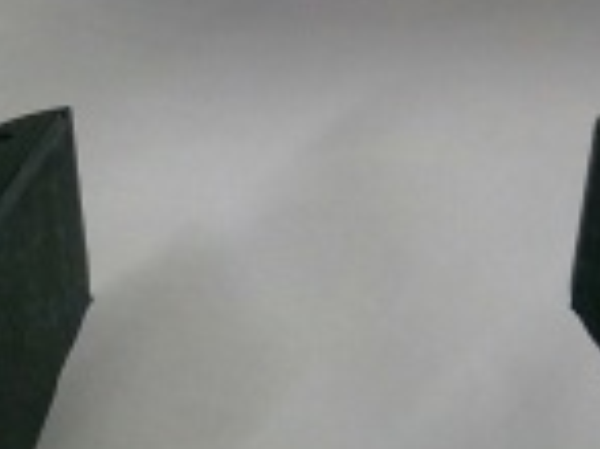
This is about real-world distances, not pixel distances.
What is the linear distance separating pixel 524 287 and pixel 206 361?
5.7 centimetres

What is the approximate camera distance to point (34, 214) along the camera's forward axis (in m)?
0.087

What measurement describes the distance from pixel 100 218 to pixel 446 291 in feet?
0.188

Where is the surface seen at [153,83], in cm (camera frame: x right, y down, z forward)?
(-2.5, -2.4, 14.9)

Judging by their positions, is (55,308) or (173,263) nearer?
(55,308)

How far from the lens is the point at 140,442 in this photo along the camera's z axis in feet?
0.403

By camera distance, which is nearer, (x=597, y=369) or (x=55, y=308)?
(x=55, y=308)

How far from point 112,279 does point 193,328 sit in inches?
0.56

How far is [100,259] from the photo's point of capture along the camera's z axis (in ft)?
0.436

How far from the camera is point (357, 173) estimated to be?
0.501 ft

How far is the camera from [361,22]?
0.553ft

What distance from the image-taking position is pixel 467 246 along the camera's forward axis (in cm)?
15.3

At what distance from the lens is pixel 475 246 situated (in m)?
0.153

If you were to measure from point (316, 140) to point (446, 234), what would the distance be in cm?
2.8

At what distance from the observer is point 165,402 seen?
0.126m

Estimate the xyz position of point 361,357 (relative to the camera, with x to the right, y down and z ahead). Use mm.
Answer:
(9, 20, 138)

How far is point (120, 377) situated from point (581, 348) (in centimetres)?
7.7

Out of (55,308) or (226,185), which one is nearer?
(55,308)

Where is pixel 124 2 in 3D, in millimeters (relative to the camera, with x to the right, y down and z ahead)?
(-31, -39, 155)

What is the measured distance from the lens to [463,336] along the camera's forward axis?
0.474ft

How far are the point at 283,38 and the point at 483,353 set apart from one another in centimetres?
6.6
